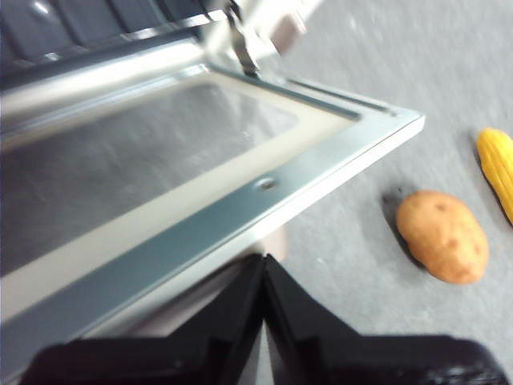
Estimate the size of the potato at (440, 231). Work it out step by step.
Real size: about 9.2 cm
Edges: (415, 192), (472, 281)
Size in pixels = sqrt((472 - 415)^2 + (281 - 192)^2) = 106 px
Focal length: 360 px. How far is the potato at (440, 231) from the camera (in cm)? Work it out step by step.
Distance from the camera = focal length * real size / size in pixels = 360 * 9.2 / 106 = 31.2 cm
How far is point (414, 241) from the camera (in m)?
0.334
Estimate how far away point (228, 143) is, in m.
0.182
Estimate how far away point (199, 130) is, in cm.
19.8
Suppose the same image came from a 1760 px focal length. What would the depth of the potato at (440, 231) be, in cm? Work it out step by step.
Distance from the camera = focal length * real size / size in pixels = 1760 * 9.2 / 106 = 152.8 cm
